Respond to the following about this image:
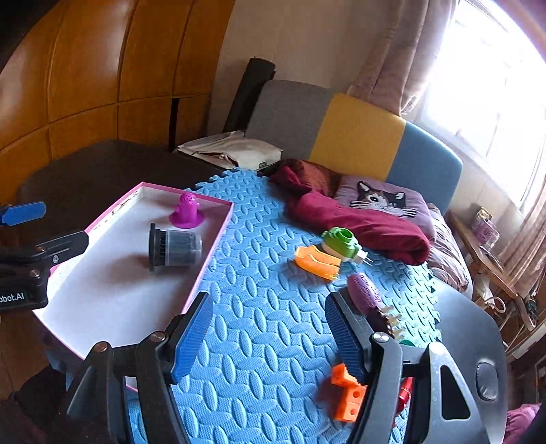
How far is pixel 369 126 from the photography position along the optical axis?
0.780m

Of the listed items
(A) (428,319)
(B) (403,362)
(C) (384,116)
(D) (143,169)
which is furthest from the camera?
(C) (384,116)

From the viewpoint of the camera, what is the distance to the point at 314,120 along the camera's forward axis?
0.867m

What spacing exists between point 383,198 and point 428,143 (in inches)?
16.97

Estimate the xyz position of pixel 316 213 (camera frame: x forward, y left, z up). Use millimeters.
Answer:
(384, -90, 47)

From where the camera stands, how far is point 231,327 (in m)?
0.211

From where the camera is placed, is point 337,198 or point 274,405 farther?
point 337,198

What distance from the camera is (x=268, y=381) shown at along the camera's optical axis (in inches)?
6.81

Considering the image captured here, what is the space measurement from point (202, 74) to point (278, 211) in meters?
1.289

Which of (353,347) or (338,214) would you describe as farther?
(338,214)

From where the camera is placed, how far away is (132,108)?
757 mm

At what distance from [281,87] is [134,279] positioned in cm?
109.0

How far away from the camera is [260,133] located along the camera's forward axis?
99.1 centimetres

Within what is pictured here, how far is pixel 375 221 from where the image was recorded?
15.59 inches

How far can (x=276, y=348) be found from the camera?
0.204m

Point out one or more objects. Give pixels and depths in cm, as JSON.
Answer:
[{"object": "blue foam mat", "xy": [273, 307], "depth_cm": 24.5}]

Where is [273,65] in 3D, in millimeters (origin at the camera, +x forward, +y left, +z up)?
(932, -29, 1023)

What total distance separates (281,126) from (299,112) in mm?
115
